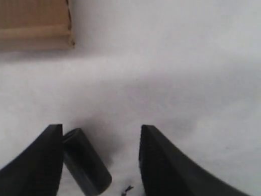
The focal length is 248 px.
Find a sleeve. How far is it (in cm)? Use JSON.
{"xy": [86, 169], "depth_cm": 12.7}
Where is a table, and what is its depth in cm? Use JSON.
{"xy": [180, 67], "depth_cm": 15.6}
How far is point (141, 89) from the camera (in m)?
0.153
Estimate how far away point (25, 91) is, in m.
0.146
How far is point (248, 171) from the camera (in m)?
0.158
